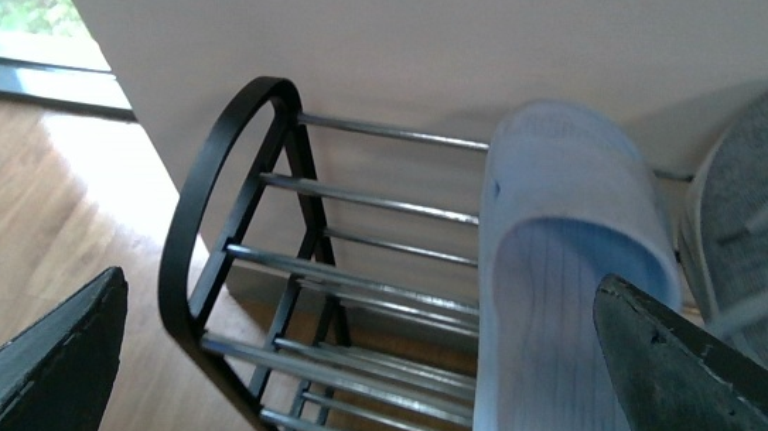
1. What left-right shift would put the TCP in line with the pale blue slide at x=572, y=215 in centimeters?
11.4 to the right
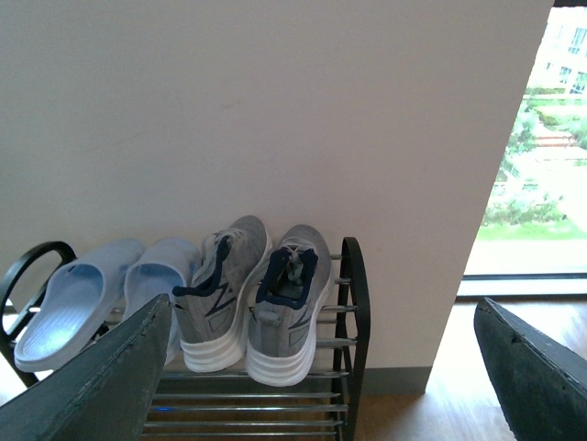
2. What left-right shift would put the TCP in line with the grey sneaker at x=298, y=280 in centimeters?
0.3 to the left
